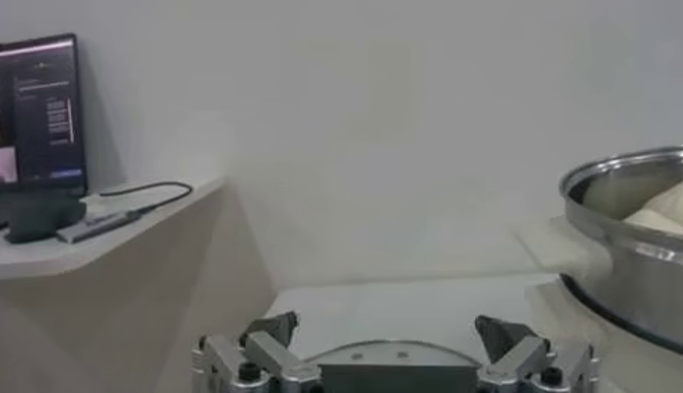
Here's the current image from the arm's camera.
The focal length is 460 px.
Is the spot at pixel (181,177) at a shallower depth than the spot at pixel (549,227)? Return JSON.
=> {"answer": false}
Is the spot at pixel (278,296) at a shallower depth than the spot at pixel (428,82)? Return JSON.
=> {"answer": false}
I'd like the distance from the camera to the spot at pixel (492,282). Use inches. Return JSON.
=> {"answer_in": 26.8}
Could you estimate how far the spot at pixel (271,9) is from the camera, in inches? Return JSON.
=> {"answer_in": 27.0}
distance the spot at pixel (278,296) and the spot at pixel (271,9)
Use inches. Return JSON.
=> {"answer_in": 18.0}
Q: distance between the spot at pixel (181,177) and the spot at pixel (549,227), in inches? Return JSON.
=> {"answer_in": 23.7}
How far is the spot at pixel (142,166) from where the picture was taken, in inches? Return JSON.
=> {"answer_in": 30.7}
